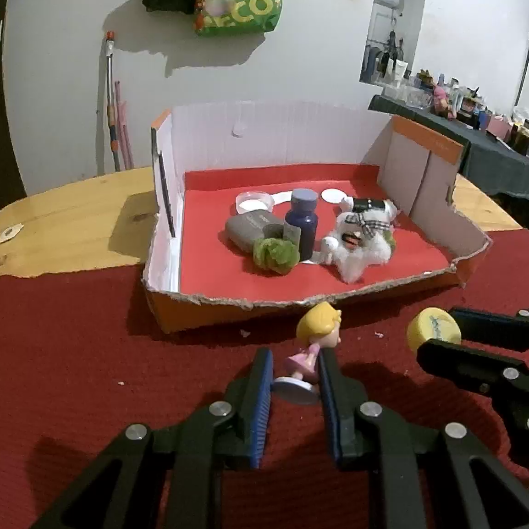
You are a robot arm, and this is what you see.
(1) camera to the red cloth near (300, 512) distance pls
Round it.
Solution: Around 4 inches
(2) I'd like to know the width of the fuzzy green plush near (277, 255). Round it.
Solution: Around 1 inch
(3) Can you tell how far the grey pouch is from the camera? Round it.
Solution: Around 9 inches
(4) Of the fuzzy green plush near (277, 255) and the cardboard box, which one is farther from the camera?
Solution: The cardboard box
